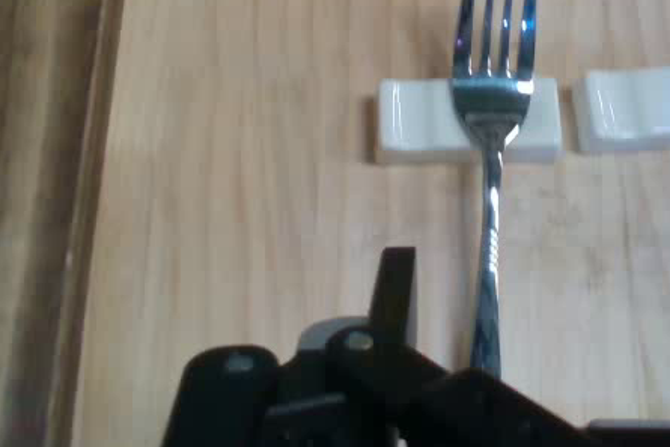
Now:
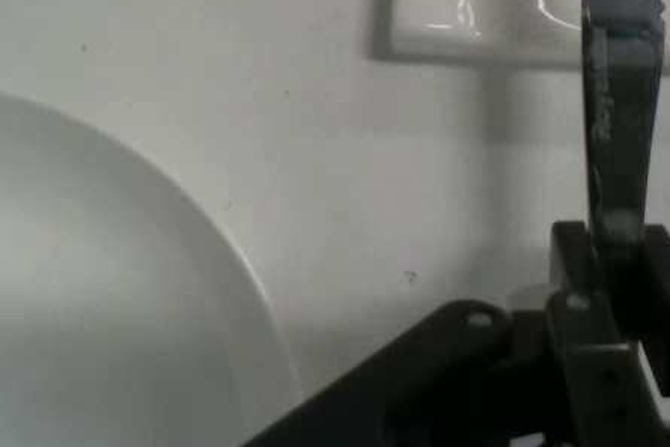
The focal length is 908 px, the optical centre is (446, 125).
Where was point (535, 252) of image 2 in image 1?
out of view
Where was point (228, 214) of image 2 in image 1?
out of view
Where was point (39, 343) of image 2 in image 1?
out of view
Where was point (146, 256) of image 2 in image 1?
out of view
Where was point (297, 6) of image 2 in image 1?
out of view
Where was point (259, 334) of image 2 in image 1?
out of view
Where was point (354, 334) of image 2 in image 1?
out of view
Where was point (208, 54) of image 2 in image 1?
out of view
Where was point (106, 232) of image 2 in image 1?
out of view
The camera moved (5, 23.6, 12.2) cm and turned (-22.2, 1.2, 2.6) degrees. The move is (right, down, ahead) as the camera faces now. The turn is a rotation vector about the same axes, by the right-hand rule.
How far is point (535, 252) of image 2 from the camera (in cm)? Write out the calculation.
Same point in image 1: out of view, so can't triangulate
Depth ≈ 24.6 cm
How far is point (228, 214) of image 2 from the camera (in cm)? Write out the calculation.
Same point in image 1: out of view, so can't triangulate
Depth ≈ 23.9 cm
